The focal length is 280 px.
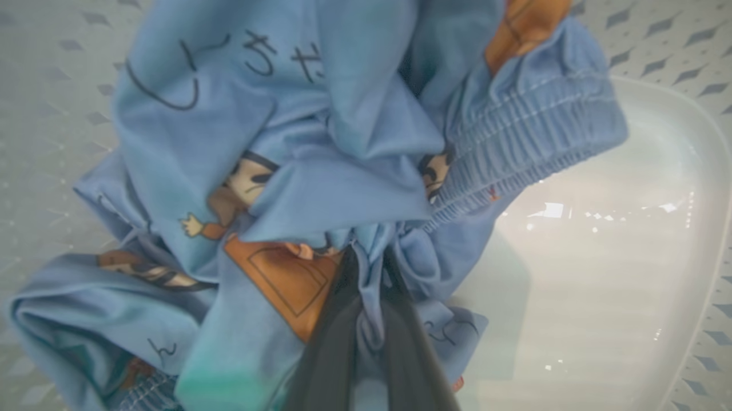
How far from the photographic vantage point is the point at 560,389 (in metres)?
0.169

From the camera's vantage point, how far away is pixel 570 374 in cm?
16.3

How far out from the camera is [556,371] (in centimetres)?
16.2

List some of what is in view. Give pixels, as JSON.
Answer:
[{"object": "clothes", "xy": [297, 142]}]

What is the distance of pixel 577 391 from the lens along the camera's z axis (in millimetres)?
169
